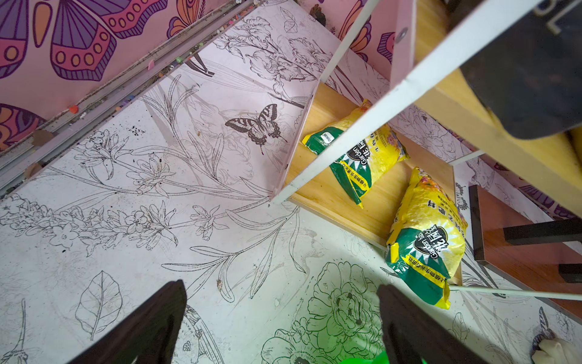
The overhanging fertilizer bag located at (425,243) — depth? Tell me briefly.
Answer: 9 in, roughly.
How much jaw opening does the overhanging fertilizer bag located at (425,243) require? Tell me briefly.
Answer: 4 in
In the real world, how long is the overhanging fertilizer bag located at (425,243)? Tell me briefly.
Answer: It comes to about 5 in.
